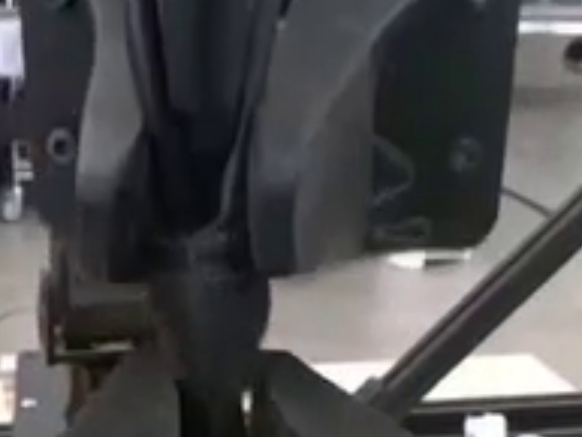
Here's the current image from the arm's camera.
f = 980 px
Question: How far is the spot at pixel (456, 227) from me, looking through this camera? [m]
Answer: 0.158 m

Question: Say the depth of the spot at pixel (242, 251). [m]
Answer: 0.093 m

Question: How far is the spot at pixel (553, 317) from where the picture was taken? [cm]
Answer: 331.5 cm

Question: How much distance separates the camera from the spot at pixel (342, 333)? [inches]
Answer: 130.0 in

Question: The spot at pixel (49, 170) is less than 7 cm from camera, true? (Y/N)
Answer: N

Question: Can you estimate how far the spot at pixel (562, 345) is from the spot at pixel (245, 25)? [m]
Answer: 3.122 m

